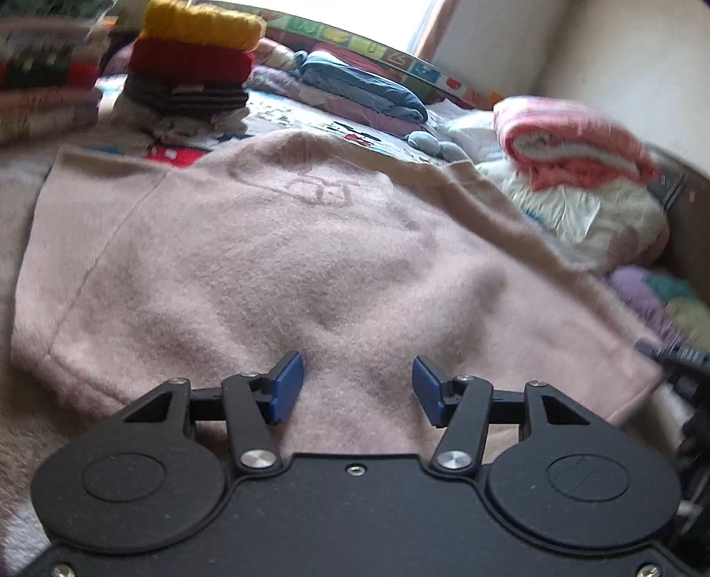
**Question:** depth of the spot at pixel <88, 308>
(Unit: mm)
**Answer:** 122 millimetres

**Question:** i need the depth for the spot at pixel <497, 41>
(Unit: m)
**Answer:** 1.397 metres

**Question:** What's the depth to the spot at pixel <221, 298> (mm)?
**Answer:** 164 millimetres

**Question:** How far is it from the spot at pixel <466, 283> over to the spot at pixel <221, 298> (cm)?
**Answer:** 20.3 centimetres

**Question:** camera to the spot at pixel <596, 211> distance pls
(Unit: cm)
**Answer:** 71.4 centimetres

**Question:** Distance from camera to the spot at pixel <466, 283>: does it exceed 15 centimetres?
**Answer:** yep

